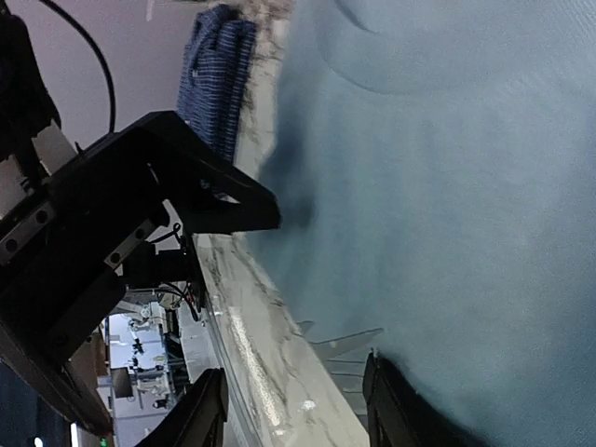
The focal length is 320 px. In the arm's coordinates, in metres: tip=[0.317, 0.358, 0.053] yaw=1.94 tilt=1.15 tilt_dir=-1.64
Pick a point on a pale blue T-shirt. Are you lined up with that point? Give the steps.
Pale blue T-shirt: at (429, 171)
Spot straight below the gripper: (404, 347)
Error right in the picture ≈ 0.008 m
Error up in the picture ≈ 0.068 m
Picture right, in the arm's axes = (cos(yaw), sin(yaw)) = (cos(1.94), sin(1.94)) = (-0.361, 0.933)
Picture up, in the arm's axes = (-sin(yaw), cos(yaw)) = (-0.933, -0.361)
Move = error right × picture right + error up × picture up = 0.008 × (-0.361, 0.933) + 0.068 × (-0.933, -0.361) = (-0.066, -0.017) m
Target = tip + move = (0.317, 0.358) + (-0.066, -0.017) = (0.251, 0.341) m
Distance to move = √((-0.066)² + (-0.017)²) = 0.068 m
Lined up (within 0.02 m)? 0.068 ≥ 0.02, so no
